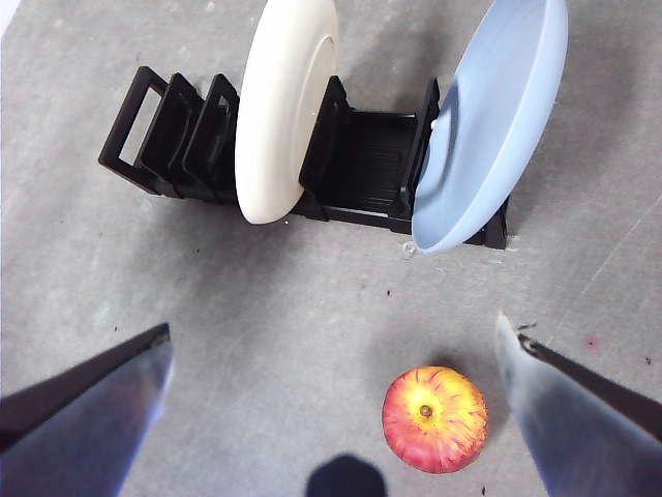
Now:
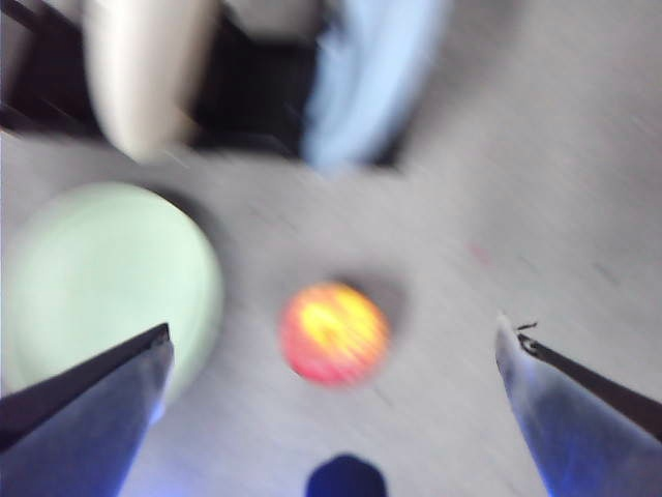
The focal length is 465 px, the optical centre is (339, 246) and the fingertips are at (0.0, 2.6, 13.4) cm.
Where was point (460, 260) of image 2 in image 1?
[570, 348]
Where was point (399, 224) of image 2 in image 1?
[505, 305]
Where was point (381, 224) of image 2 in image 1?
[485, 304]
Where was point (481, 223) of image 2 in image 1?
[593, 310]
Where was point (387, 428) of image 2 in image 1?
out of view
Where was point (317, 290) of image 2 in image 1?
[417, 366]
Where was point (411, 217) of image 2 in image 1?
[516, 299]
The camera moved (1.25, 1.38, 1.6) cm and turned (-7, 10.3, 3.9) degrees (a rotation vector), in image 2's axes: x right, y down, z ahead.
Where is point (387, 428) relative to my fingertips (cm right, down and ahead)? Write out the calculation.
In image 1: out of view, so can't triangulate
Estimated depth ≈ 34.9 cm
Right of the camera ≈ 3.6 cm
Down from the camera ≈ 13.5 cm
From the fingertips = (right, down, depth) - fingertips = (3.6, 13.5, 34.9) - (0.0, 2.6, 13.4) = (3.6, 10.9, 21.5) cm
Between the fingers? no
